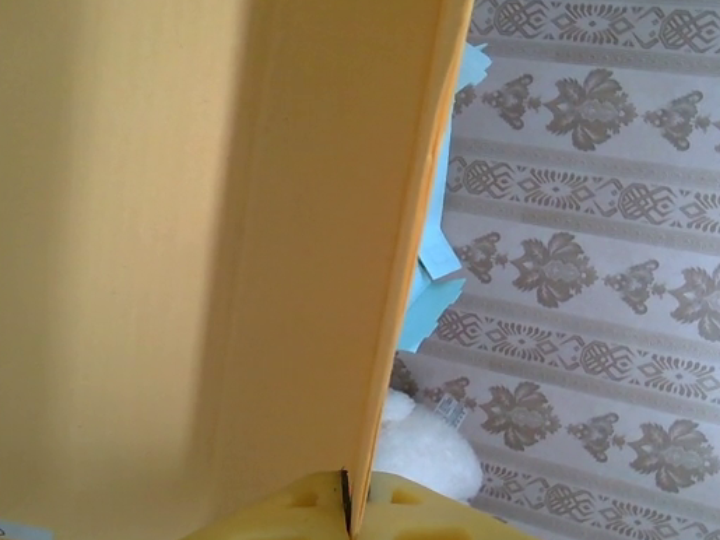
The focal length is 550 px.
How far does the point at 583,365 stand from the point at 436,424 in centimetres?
15.6

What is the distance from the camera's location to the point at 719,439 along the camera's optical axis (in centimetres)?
47.5

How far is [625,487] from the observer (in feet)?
1.633

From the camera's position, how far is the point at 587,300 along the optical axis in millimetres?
494

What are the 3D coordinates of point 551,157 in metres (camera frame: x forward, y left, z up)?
(0.493, -0.170, 0.100)

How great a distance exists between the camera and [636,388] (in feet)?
1.606

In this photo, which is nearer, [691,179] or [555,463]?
[691,179]

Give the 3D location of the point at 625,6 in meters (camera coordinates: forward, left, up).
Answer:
(0.469, -0.222, 0.220)

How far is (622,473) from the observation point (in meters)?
0.498

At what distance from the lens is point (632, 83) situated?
0.472 metres

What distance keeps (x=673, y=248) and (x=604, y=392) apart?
139 mm

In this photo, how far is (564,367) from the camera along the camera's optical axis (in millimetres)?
504

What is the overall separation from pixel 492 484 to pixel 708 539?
0.188 meters

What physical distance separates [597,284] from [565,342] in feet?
0.193

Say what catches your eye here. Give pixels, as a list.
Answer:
- upright orange panel [143, 234]

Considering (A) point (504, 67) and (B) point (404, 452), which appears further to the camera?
(A) point (504, 67)

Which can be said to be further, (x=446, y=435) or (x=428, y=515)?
(x=446, y=435)

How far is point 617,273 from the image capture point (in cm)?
48.6
